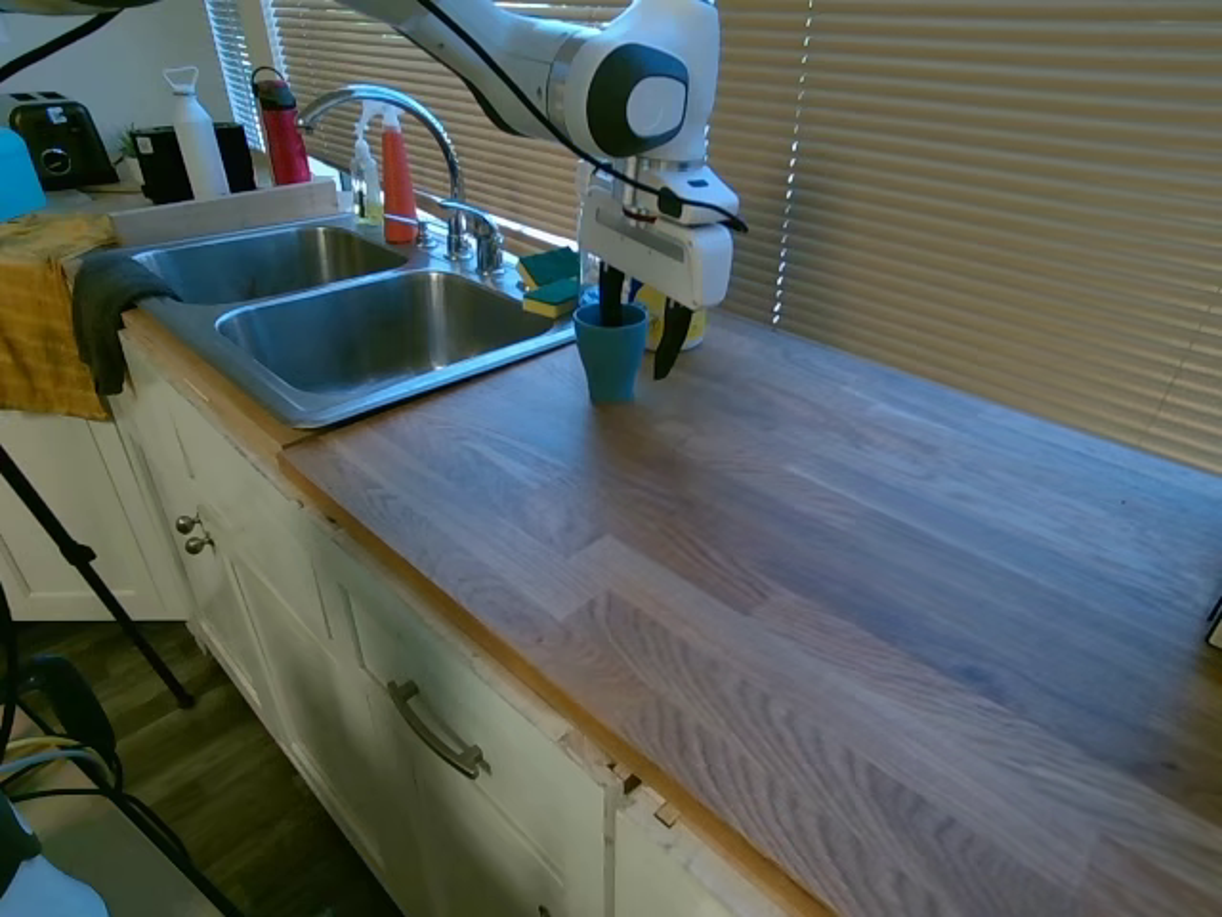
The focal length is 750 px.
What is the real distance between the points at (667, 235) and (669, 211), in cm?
3.9
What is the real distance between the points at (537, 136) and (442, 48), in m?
0.105
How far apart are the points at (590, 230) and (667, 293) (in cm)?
12.7
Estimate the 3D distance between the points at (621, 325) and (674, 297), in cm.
12.0
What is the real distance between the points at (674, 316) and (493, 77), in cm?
26.4
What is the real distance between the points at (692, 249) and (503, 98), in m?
0.204
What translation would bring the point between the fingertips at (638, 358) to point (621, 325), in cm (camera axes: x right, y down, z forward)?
-1.9, -3.8, 1.6
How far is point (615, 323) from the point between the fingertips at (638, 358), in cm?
4.8
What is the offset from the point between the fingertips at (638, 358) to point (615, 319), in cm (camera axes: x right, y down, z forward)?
-2.5, -4.3, 0.7
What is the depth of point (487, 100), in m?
0.646
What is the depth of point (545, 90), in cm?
60.0
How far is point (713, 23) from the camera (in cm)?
62.8
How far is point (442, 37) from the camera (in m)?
0.570
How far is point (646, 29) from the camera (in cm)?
59.1
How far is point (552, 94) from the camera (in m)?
0.596
